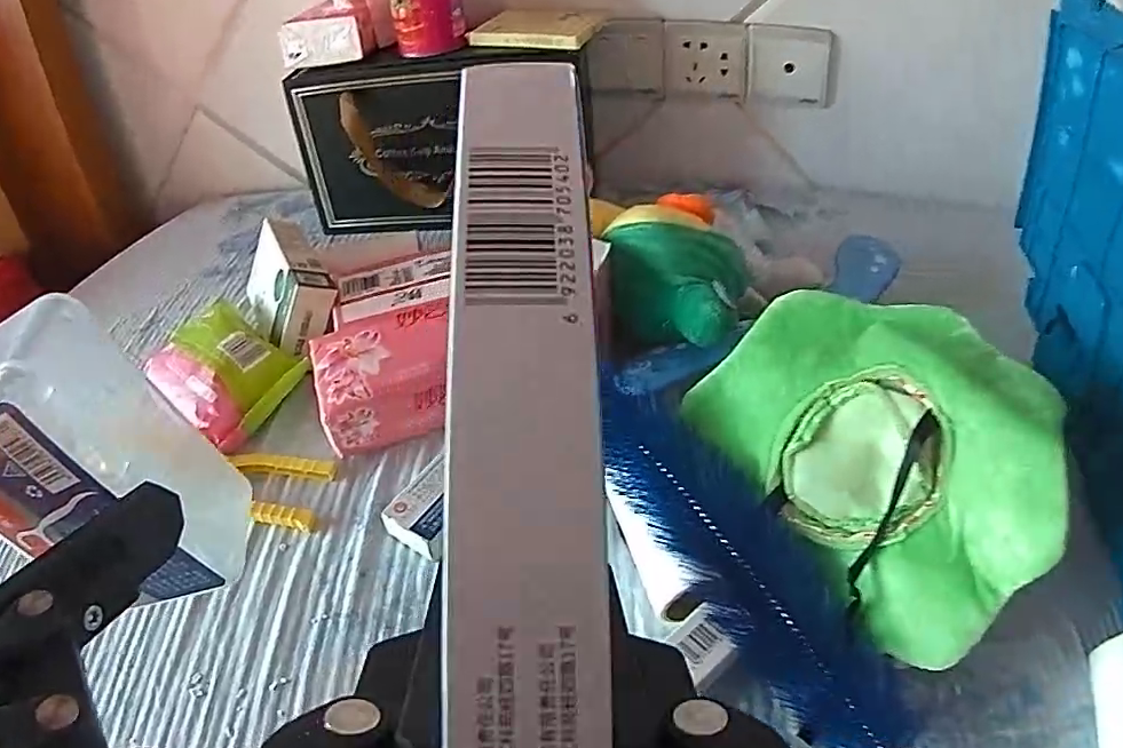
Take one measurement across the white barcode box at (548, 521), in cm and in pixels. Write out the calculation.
Actual span ≈ 1.7 cm
Endpoints: (446, 523), (605, 521)
Apparent span = √((605 − 446)² + (523 − 521)²) = 159 px
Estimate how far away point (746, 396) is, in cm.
36.8
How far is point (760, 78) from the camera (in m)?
0.62
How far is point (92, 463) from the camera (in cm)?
13.1
